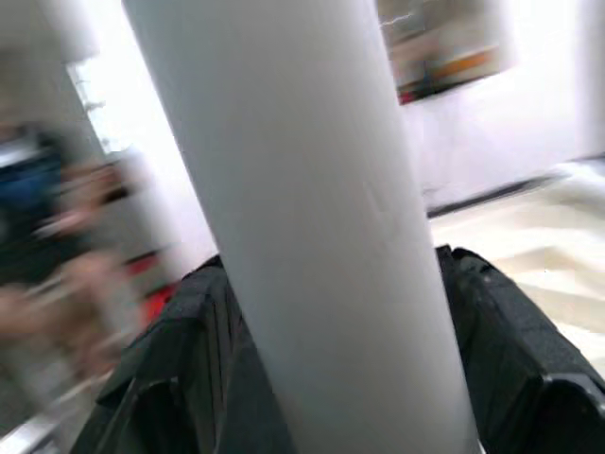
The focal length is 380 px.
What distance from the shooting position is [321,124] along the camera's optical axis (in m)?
0.054

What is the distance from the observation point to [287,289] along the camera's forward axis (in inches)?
2.33

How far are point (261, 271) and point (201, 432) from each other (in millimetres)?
32

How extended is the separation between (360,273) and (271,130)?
2.4 centimetres

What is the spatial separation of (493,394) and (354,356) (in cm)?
2.8

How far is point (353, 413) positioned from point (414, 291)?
0.073ft

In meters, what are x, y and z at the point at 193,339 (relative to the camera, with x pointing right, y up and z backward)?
(-0.019, -0.020, -0.068)

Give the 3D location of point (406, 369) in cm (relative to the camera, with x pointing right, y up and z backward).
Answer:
(1.6, -2.2, -6.1)

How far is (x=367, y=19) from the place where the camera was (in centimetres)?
5.7

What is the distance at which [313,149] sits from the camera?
2.14 inches

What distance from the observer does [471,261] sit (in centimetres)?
8.2

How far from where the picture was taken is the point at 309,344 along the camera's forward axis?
0.060 metres

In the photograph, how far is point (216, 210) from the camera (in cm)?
6.1

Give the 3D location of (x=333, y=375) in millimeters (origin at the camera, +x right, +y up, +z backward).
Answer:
(5, -23, -61)

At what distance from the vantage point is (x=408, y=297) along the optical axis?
5.9 centimetres

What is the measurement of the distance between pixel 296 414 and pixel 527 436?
0.124 ft

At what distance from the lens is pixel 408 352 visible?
0.200 ft

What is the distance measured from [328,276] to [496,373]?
0.036 metres
